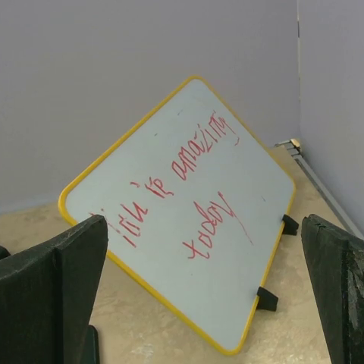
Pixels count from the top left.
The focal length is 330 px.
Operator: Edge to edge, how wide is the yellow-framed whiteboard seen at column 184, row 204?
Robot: 279 millimetres.
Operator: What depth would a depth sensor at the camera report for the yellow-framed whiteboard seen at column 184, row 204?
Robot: 430 millimetres.
